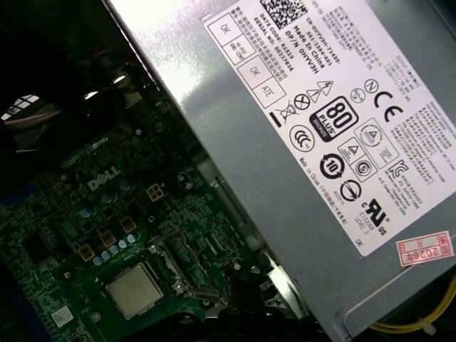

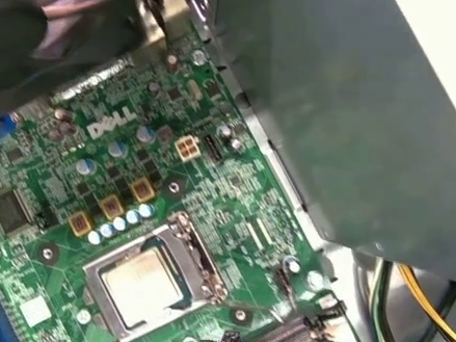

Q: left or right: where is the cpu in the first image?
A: left
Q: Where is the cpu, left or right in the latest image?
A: left
